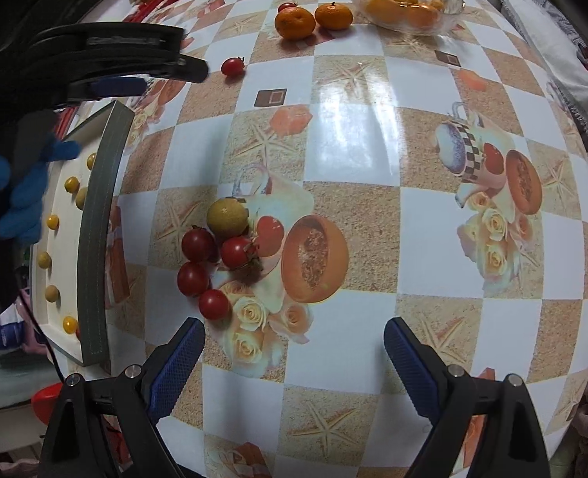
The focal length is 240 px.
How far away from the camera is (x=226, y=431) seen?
13.8 centimetres

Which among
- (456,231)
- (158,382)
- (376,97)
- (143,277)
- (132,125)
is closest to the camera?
(158,382)

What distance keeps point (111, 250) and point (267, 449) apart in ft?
0.751

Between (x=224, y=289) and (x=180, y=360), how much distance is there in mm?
78

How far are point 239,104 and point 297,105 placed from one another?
0.051 metres

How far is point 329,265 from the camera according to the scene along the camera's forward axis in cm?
14.3

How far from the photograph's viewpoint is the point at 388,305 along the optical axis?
13.1 centimetres

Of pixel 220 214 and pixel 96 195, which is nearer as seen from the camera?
pixel 220 214

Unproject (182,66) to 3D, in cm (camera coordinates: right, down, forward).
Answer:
(-7.1, -11.2, 11.3)

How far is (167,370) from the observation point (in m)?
0.069

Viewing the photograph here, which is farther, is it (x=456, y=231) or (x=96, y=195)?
(x=96, y=195)

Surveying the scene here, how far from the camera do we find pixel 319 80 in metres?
0.167

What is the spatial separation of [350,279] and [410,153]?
9.4cm

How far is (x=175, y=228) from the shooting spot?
17.3cm

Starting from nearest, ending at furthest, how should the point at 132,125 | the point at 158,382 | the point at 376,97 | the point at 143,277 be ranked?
the point at 158,382
the point at 376,97
the point at 143,277
the point at 132,125

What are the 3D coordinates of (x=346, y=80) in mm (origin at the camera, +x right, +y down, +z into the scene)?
(42, -129, 161)

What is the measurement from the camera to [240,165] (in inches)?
6.62

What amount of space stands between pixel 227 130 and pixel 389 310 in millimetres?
177

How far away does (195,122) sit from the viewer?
0.615 feet

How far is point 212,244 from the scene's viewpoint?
0.150m

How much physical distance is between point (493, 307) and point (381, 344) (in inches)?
3.22

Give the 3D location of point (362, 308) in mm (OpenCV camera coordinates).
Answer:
(41, 41, 135)
